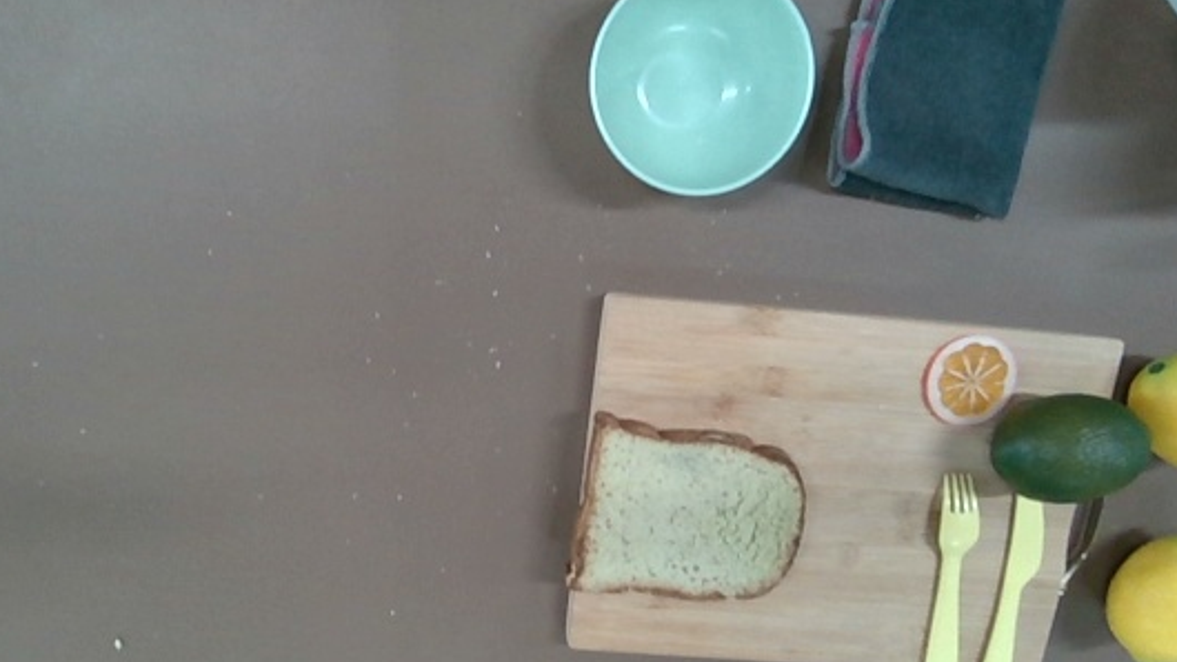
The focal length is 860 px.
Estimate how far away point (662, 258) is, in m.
0.527
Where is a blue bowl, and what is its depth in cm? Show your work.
Location: (700, 61)
Edge pixels: (591, 76), (813, 76)
Apparent size = 813 − 591 = 222 px
Actual size ≈ 11.8 cm
Distance = focal length × actual size / apparent size = 860 × 11.8 / 222 = 45.7 cm
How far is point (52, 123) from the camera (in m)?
0.501
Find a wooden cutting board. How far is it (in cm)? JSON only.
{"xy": [820, 383], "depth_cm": 53.5}
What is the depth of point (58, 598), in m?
0.573
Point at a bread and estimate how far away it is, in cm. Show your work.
Location: (691, 514)
Edge pixels: (583, 500), (801, 534)
Apparent size = √((801 − 583)² + (534 − 500)²) = 221 px
Actual size ≈ 14.0 cm
Distance = focal length × actual size / apparent size = 860 × 14.0 / 221 = 54.5 cm
